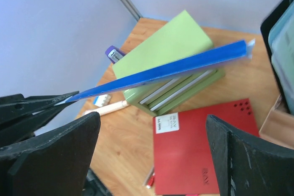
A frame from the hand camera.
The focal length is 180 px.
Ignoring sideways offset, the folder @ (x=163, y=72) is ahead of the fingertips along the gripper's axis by 0.04 metres.
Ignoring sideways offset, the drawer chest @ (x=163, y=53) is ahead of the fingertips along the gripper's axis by 0.32 metres.
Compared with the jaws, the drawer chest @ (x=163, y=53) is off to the right.
